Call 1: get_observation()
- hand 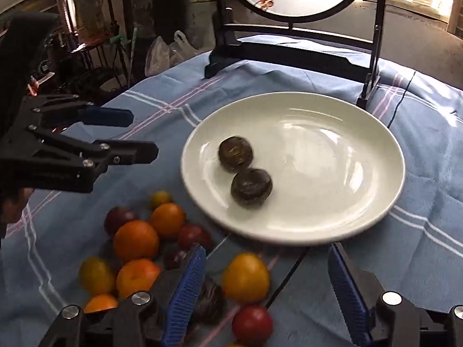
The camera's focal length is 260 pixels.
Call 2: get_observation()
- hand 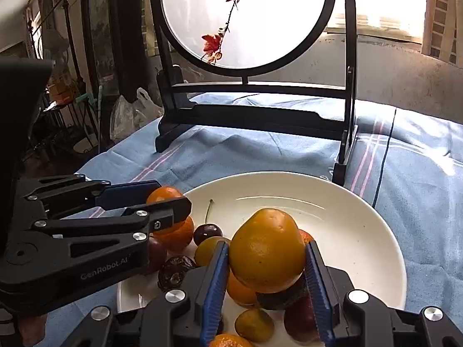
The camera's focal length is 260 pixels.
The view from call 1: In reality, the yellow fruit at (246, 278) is 3.8 cm wide.
